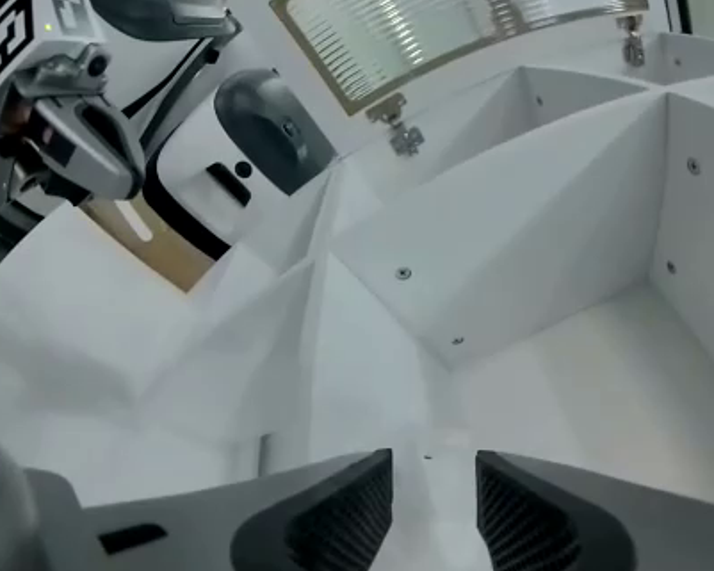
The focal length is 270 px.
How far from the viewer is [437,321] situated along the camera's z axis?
281 mm

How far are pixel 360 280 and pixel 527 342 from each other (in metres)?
0.239

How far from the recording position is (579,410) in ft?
0.683

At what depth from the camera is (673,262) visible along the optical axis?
0.165 metres

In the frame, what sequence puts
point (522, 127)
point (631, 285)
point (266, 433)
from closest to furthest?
1. point (631, 285)
2. point (522, 127)
3. point (266, 433)

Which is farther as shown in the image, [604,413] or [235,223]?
[235,223]

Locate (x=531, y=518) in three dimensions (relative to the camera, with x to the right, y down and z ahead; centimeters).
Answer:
(4.8, 6.9, 5.0)

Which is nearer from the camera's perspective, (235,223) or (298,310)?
(298,310)

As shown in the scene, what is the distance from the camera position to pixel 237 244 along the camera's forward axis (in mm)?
541

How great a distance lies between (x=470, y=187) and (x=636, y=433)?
11.71 inches

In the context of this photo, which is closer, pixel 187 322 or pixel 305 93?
pixel 305 93

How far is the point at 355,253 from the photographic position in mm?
230

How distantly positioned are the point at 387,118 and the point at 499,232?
0.987ft

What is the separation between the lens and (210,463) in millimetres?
490

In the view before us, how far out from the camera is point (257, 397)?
15.63 inches

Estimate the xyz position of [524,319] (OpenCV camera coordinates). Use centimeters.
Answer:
(19.9, 3.7, 28.0)

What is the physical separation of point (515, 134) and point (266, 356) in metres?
0.521

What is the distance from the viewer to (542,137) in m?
0.158

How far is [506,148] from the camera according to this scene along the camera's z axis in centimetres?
16.9

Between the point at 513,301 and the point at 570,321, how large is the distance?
4.19 inches

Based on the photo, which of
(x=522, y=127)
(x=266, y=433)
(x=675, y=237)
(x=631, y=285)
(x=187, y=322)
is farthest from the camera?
(x=187, y=322)

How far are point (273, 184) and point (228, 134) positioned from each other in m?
0.206

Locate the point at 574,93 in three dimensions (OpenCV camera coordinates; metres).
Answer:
(0.245, -0.256, 0.233)
